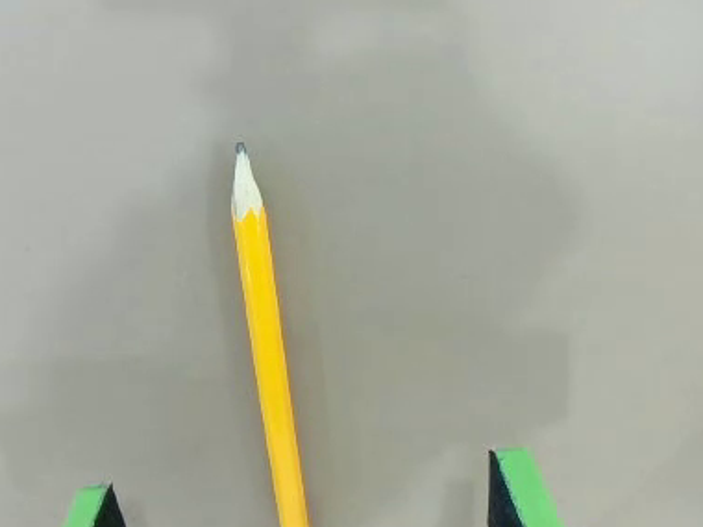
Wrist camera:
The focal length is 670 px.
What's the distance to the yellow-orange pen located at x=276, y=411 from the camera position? Approx. 164mm
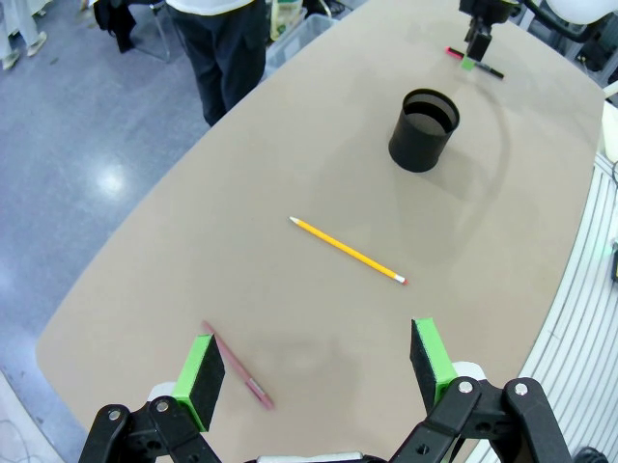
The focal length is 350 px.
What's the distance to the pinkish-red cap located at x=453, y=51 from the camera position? Approx. 606mm
